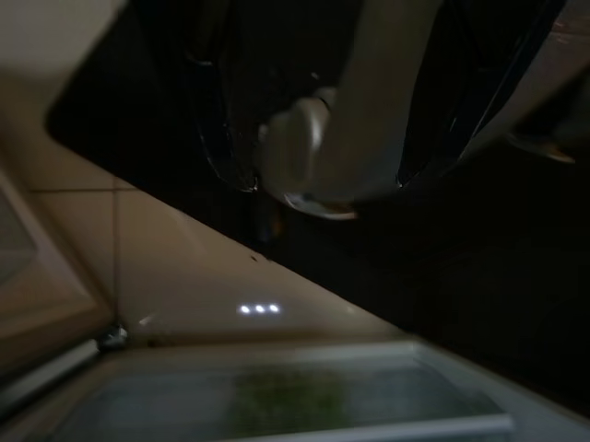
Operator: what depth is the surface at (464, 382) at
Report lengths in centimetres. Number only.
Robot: 45.9
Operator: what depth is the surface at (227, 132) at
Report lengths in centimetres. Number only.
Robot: 8.0
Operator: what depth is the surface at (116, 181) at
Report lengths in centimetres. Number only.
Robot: 62.2
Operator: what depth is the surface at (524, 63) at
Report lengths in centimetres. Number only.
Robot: 6.9
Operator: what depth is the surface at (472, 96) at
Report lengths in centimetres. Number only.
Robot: 7.3
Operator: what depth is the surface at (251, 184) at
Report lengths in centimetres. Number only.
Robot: 11.3
